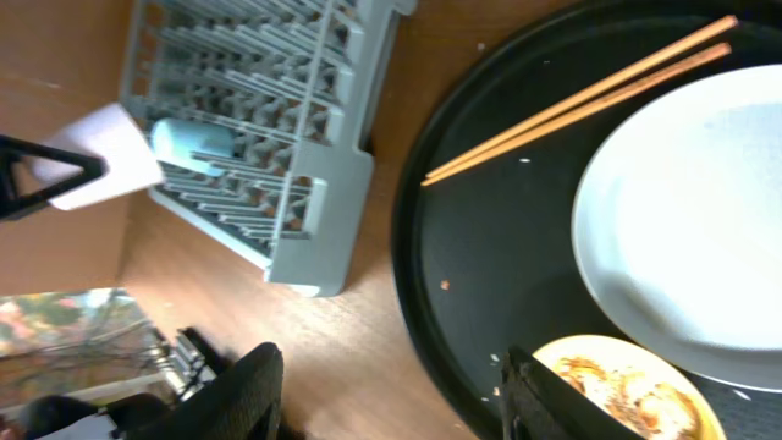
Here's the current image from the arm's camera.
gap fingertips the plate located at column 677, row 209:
10.4 inches
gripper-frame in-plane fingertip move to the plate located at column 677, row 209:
7.7 inches right, then 1.3 inches down
